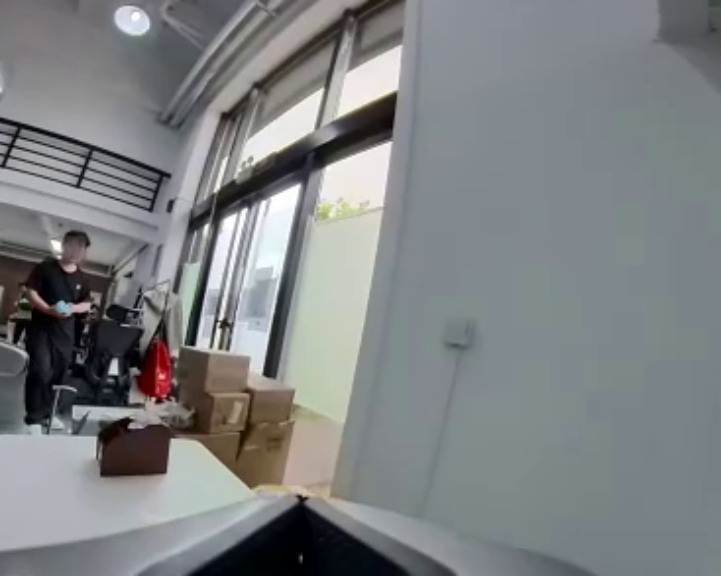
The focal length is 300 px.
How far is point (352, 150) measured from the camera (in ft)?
6.655

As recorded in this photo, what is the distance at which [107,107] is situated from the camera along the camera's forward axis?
3500mm

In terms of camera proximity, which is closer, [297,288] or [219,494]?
[219,494]

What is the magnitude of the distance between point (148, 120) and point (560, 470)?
629.1 centimetres

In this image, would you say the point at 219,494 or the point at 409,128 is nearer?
the point at 219,494

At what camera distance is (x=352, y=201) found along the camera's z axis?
1907 millimetres

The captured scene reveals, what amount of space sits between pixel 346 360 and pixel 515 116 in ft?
4.324

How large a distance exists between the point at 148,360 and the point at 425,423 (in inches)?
107.71

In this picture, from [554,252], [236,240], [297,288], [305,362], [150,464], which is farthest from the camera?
[236,240]

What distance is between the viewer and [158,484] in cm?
43.4

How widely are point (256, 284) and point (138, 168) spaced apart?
3789 millimetres

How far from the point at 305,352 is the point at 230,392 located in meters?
0.662

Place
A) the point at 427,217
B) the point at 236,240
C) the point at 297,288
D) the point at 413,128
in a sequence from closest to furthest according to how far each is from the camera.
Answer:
the point at 427,217, the point at 413,128, the point at 297,288, the point at 236,240

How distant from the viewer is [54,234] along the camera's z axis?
12.559 ft

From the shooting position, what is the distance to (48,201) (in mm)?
2827

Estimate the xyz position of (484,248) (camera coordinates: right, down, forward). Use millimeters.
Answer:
(399, -133, 967)

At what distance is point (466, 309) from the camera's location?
3.086 feet

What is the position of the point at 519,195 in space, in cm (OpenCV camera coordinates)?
(51.4, -30.6, 94.0)

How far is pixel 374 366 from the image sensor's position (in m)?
1.054

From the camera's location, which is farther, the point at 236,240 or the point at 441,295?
the point at 236,240

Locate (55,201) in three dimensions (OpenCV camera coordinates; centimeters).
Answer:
(-420.0, -150.9, 291.7)

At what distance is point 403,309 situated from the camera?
1.077 m

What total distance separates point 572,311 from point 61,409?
3775mm
